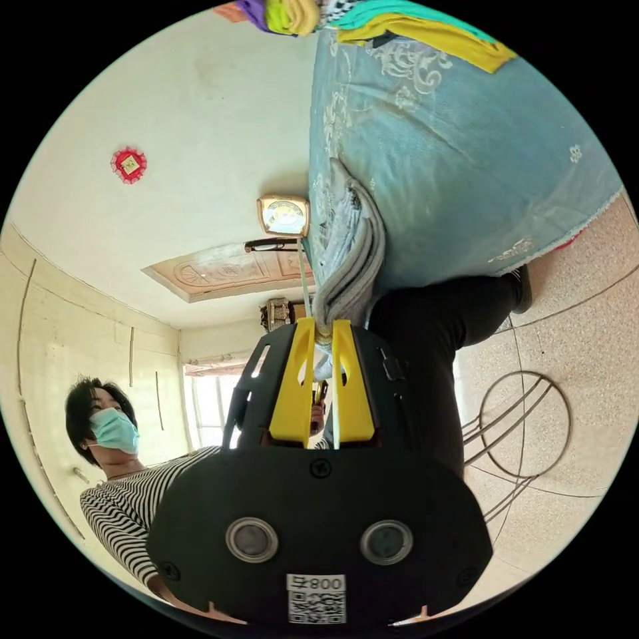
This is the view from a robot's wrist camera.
farther-by the spot at pixel (x=184, y=377) vs the spot at pixel (x=311, y=227) (m) ... 1.7
the spot at pixel (x=273, y=280) depth (from camera) (m) ... 2.1
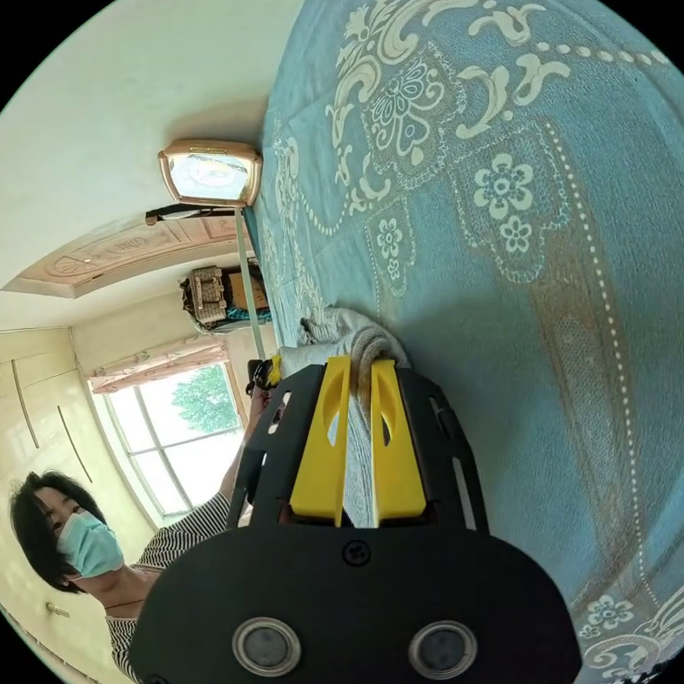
farther-by the spot at pixel (x=151, y=476) vs the spot at pixel (x=479, y=285) (m) ... 2.5
the spot at pixel (x=147, y=336) depth (from camera) (m) ... 2.3
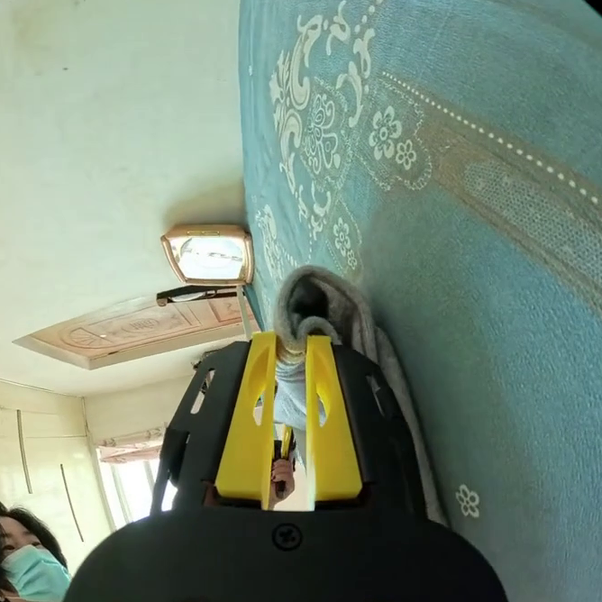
the spot at pixel (x=356, y=200) depth (from camera) (m) ... 0.2
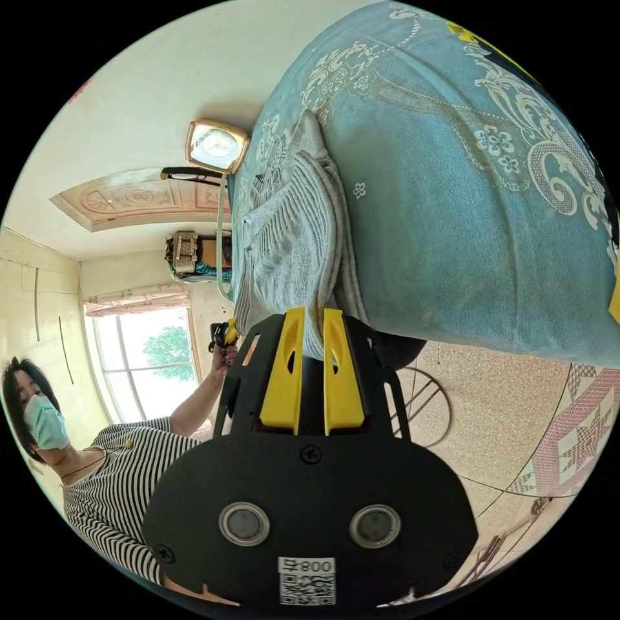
the spot at pixel (x=431, y=367) depth (from camera) (m) ... 0.6
